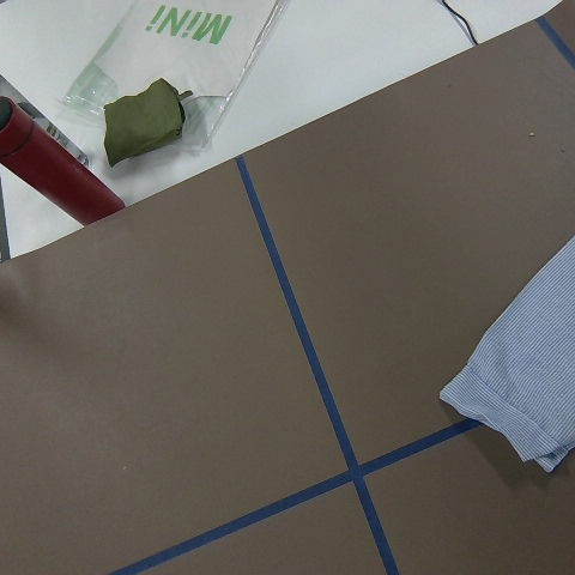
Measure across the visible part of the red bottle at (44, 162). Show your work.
Actual size ≈ 5.8 cm
Edges: (29, 182), (59, 145)
Apparent size = √((59 - 29)² + (182 - 145)²) = 48 px
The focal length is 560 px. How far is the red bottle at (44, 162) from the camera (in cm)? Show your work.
Distance from the camera = focal length × actual size / apparent size = 560 × 5.8 / 48 = 67.7 cm
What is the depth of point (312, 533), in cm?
50.4
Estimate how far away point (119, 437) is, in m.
0.576
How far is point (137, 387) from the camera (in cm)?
59.4
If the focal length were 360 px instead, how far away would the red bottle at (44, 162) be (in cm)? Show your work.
Distance from the camera = focal length × actual size / apparent size = 360 × 5.8 / 48 = 43.5 cm
